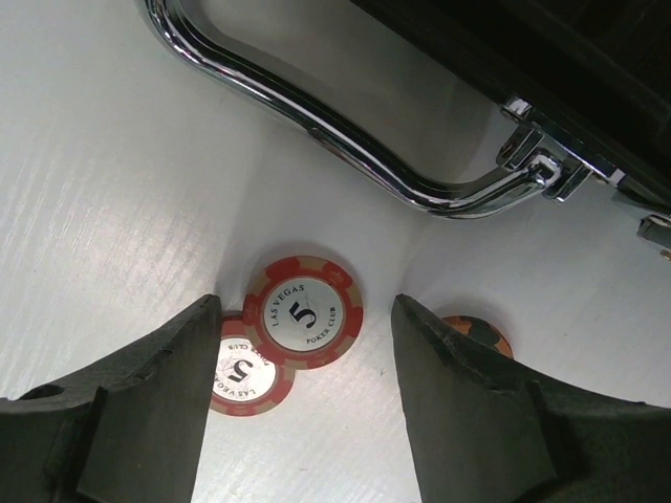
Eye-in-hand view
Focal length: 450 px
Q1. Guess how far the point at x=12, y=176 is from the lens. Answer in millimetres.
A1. The camera sees the point at x=12, y=176 at a depth of 134 millimetres.

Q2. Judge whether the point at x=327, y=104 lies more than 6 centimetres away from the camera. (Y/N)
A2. Y

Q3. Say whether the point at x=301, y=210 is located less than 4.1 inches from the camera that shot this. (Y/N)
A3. N

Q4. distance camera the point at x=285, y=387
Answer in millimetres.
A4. The point at x=285, y=387 has a depth from the camera of 162 millimetres.

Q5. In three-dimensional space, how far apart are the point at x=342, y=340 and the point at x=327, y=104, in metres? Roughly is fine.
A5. The straight-line distance between the point at x=342, y=340 and the point at x=327, y=104 is 0.08 metres.

